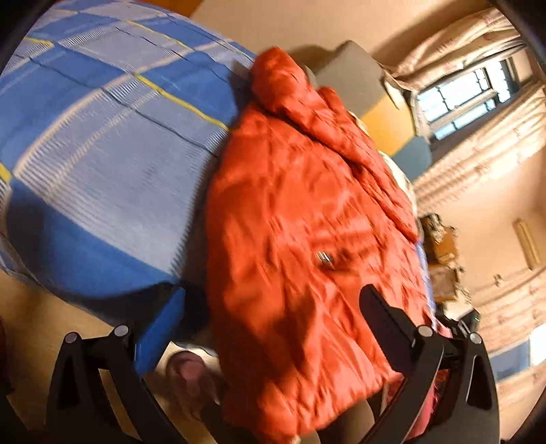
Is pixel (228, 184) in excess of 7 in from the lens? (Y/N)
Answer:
N
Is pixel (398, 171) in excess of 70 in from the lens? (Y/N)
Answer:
N
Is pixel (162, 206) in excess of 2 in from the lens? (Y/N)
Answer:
Y
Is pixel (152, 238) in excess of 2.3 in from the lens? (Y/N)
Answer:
Y
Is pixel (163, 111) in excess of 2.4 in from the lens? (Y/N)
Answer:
Y
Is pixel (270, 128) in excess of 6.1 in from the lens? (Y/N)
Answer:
Y
